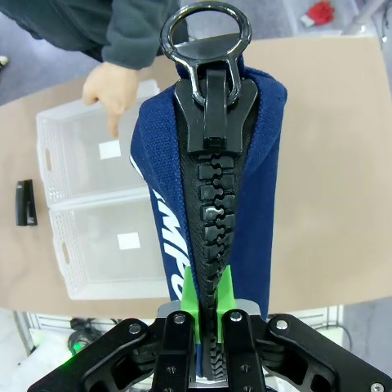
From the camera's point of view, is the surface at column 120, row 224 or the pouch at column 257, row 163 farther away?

the surface at column 120, row 224

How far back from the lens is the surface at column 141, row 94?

approximately 58.7 centimetres

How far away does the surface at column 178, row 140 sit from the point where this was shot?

approximately 10.6 centimetres

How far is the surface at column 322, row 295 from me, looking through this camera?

approximately 59.4 centimetres

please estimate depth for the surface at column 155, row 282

approximately 63.4 centimetres

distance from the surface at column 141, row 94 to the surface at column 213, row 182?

approximately 54.0 centimetres

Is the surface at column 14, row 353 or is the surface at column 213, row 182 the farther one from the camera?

the surface at column 14, row 353

